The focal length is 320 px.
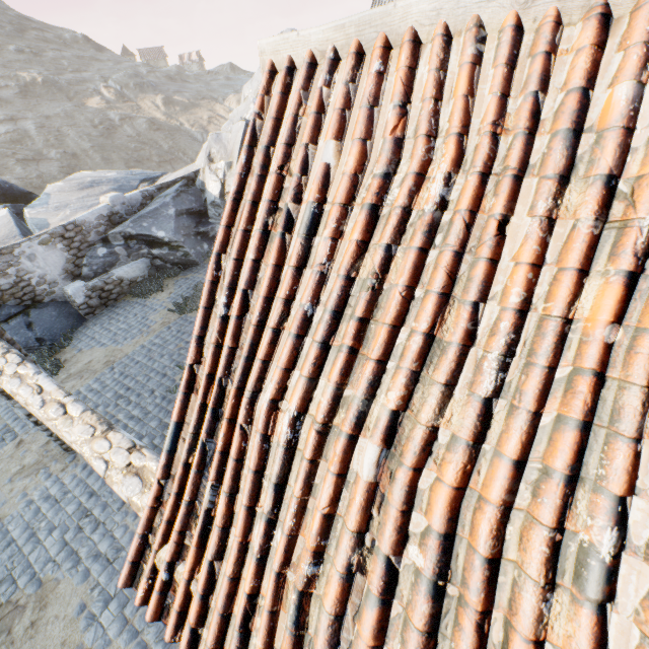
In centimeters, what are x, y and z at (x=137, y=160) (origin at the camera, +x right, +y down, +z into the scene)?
(-2301, -2014, 3991)

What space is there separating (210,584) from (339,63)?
3.59 meters

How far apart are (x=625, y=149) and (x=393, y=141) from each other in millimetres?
1076

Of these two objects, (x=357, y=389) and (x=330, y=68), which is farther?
(x=330, y=68)

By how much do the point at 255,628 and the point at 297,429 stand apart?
47.2 inches

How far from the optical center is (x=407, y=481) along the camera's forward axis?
1.62 metres

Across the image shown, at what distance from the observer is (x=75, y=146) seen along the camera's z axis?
3809 centimetres

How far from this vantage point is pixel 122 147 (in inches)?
1612

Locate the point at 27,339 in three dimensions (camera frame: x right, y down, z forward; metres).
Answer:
(-9.30, 0.46, 10.18)

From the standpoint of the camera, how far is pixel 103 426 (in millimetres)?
3740

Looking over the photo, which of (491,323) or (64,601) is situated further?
(64,601)

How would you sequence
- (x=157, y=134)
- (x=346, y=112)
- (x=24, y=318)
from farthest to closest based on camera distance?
(x=157, y=134) > (x=24, y=318) > (x=346, y=112)

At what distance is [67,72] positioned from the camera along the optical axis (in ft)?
192

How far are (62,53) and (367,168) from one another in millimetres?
98072

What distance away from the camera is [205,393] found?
2383 mm

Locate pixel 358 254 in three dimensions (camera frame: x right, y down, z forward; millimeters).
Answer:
(202, -419, 1929)

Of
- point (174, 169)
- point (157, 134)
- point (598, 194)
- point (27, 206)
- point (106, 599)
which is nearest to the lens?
point (598, 194)

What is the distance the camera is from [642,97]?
142cm

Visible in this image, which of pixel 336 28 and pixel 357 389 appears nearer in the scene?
pixel 357 389

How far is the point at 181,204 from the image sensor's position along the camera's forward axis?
14102 millimetres

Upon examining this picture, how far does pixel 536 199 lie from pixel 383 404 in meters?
1.24

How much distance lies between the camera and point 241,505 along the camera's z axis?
6.69 ft

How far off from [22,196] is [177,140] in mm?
35470
